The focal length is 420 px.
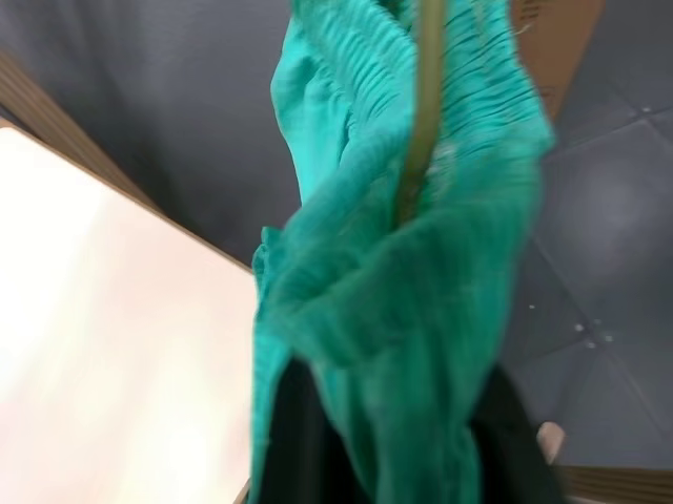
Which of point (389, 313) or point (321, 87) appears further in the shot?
point (321, 87)

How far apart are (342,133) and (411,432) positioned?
3.39 inches

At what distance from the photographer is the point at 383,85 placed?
105 millimetres

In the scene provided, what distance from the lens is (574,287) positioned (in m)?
0.890

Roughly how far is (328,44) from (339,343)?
100mm

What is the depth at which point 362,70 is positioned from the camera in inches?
4.51

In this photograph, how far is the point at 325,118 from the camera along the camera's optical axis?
132 millimetres

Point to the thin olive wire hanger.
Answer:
(421, 105)

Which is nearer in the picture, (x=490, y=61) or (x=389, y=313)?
(x=389, y=313)

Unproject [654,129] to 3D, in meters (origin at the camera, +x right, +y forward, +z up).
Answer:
(0.691, 0.877, 0.263)

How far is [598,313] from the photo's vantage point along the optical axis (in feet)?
2.878

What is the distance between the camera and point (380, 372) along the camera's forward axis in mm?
66

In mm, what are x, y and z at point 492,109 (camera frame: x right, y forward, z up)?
(36, 93, 32)

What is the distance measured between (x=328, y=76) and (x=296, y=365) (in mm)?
98

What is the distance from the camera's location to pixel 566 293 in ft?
2.937

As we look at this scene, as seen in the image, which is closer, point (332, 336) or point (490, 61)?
point (332, 336)

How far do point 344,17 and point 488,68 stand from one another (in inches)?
1.91

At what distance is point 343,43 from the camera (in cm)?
12.2
